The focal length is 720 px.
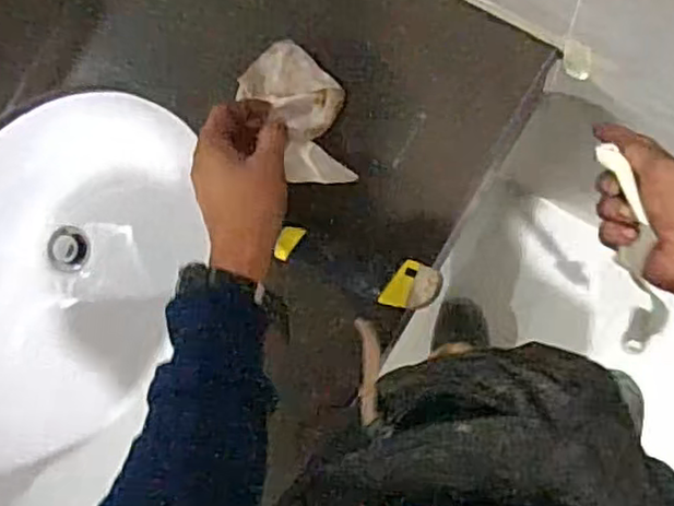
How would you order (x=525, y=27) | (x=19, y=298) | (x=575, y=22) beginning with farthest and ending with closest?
(x=19, y=298)
(x=525, y=27)
(x=575, y=22)

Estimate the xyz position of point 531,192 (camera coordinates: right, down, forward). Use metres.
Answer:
(0.372, -0.115, 1.365)

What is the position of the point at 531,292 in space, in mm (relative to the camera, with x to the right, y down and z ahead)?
(381, 76, 1399)

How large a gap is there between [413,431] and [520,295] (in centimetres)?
106.9

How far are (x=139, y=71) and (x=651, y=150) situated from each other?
2.203ft

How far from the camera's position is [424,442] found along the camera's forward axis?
1.264ft

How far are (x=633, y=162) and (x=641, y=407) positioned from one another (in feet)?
3.025

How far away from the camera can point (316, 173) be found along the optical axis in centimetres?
63.4

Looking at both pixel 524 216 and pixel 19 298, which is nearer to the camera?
pixel 19 298

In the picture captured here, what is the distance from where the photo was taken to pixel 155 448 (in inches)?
18.15

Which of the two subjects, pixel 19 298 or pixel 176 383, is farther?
pixel 19 298

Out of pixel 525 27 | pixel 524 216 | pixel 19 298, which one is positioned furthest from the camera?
pixel 524 216

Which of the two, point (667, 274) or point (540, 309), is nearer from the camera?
point (667, 274)

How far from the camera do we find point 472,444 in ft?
1.202

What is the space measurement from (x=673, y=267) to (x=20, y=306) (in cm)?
73.2

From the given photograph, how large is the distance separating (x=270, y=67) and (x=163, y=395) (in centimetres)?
30.8

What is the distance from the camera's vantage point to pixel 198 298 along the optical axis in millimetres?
500

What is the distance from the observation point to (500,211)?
1.397 metres

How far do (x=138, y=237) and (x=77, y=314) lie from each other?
116 millimetres

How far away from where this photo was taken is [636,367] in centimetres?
130.5

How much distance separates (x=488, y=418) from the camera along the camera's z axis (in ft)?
1.183

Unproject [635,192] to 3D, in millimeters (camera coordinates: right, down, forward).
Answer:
(216, -43, 512)

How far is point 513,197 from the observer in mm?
1382
